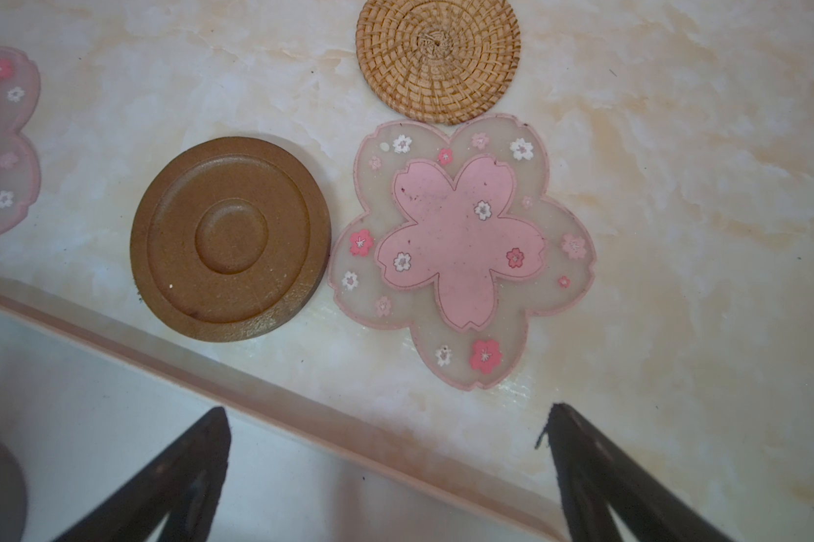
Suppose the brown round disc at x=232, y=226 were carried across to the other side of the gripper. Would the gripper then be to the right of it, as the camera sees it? No.
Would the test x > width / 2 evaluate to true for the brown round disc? No.
